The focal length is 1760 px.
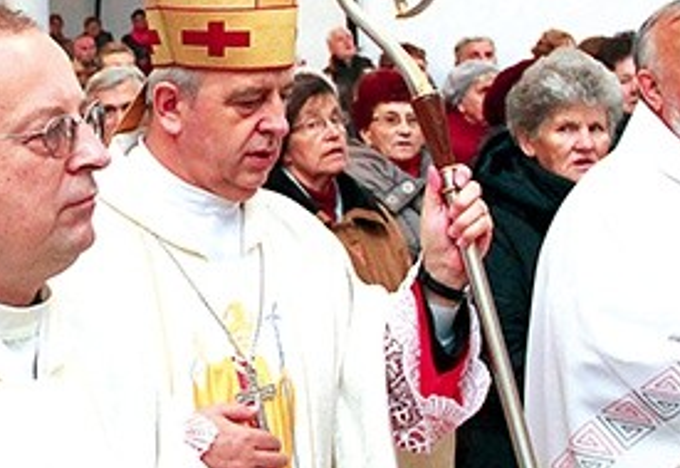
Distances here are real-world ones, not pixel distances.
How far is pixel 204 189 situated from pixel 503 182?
4.73 ft

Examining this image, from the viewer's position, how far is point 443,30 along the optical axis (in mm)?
11559

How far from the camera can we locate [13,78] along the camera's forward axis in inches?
83.7

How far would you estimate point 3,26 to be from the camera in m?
2.16

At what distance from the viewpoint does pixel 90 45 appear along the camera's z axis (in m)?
11.9

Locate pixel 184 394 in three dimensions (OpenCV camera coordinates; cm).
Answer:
(-28, 28, 311)

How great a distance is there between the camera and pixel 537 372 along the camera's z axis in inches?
154

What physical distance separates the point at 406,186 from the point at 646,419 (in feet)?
6.44

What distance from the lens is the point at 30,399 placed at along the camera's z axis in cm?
222

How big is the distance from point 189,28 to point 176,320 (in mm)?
531

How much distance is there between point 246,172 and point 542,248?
1071mm

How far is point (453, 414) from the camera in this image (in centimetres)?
312

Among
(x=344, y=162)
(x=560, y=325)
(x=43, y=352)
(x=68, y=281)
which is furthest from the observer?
(x=344, y=162)

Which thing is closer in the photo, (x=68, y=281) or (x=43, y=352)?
(x=43, y=352)

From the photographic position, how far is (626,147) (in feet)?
12.7

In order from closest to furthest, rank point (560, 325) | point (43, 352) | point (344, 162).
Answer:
1. point (43, 352)
2. point (560, 325)
3. point (344, 162)

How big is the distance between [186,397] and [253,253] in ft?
1.07

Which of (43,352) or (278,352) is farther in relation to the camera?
(278,352)

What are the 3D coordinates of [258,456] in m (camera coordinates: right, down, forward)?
(-0.12, 0.32, 2.53)

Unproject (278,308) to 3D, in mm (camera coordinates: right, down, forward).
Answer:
(-113, 136, 3223)

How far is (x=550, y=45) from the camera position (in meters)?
8.41

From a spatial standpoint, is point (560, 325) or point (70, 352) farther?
point (560, 325)

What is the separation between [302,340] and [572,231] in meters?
0.86
